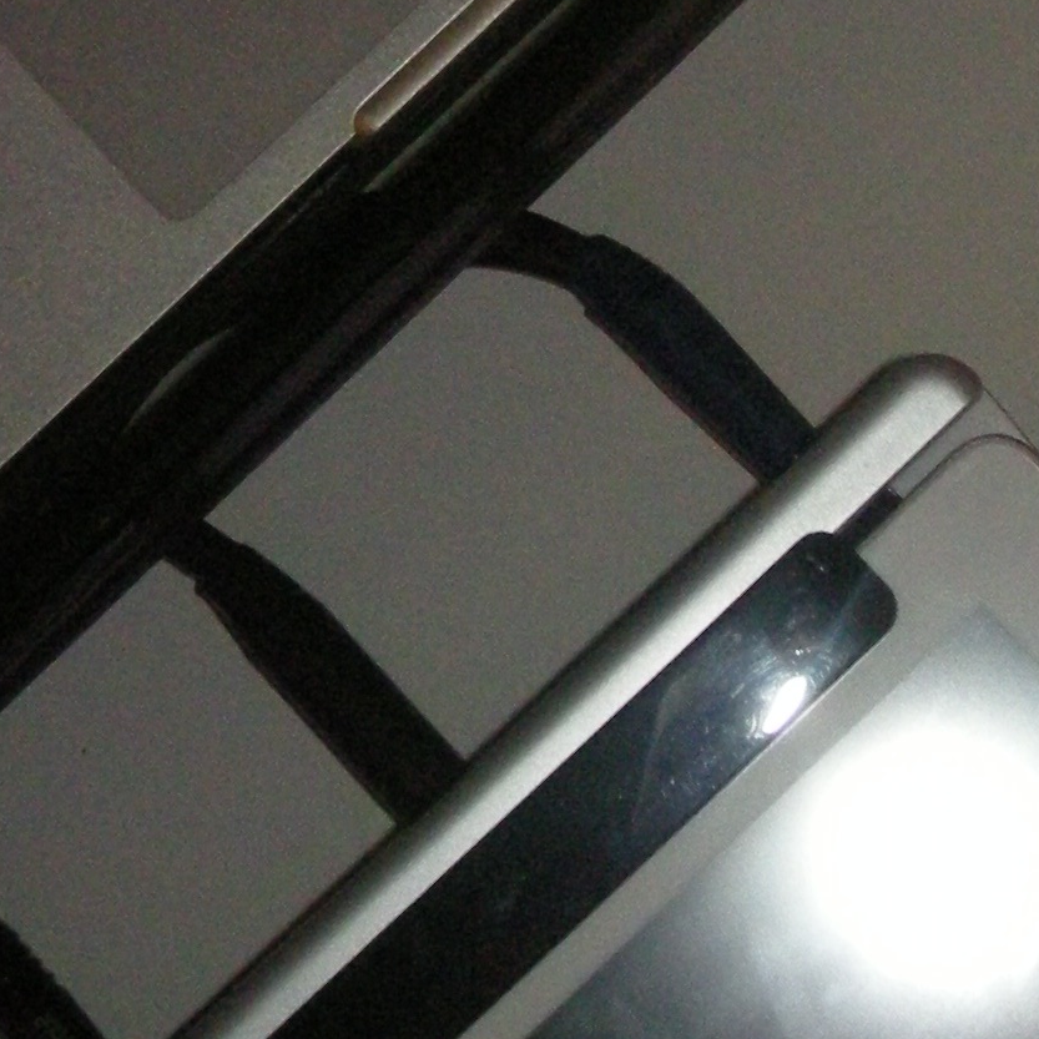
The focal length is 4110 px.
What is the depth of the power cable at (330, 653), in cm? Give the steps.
Endpoints: (187, 523), (438, 798)
True span ≈ 5.7 cm
Apparent span = √((438 − 187)² + (798 − 523)²) = 372 px
Depth = focal length × true span / apparent span = 4110 × 5.7 / 372 = 63.0 cm
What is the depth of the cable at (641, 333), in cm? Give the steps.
Endpoints: (513, 220), (804, 448)
True span ≈ 5.7 cm
Apparent span = √((804 − 513)² + (448 − 220)²) = 370 px
Depth = focal length × true span / apparent span = 4110 × 5.7 / 370 = 63.3 cm
